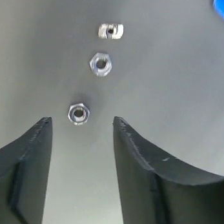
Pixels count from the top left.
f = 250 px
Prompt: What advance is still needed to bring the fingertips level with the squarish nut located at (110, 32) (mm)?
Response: 50

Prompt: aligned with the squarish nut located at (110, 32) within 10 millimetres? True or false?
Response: False

